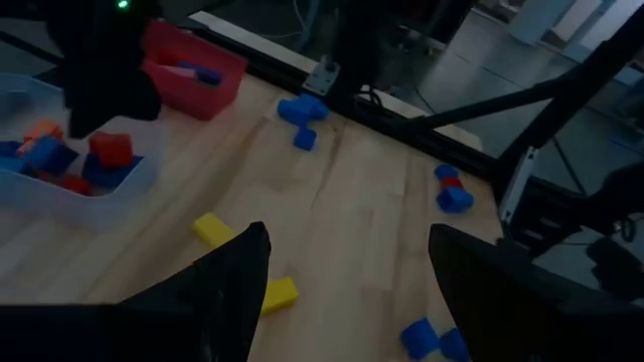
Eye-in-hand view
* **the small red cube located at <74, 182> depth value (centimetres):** 33.2
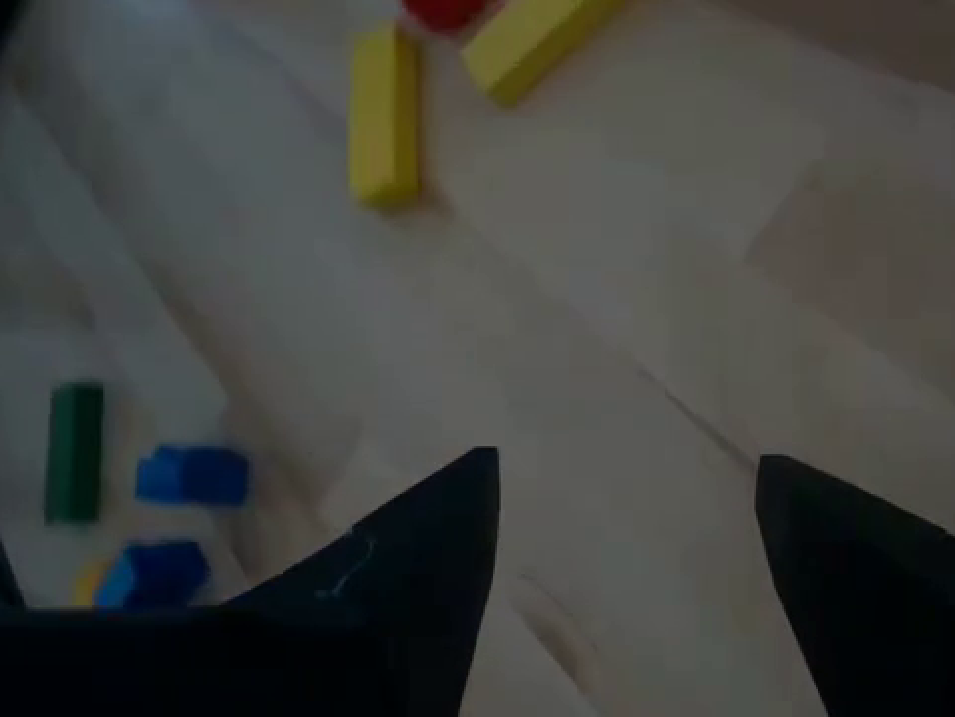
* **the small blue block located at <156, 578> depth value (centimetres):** 27.7
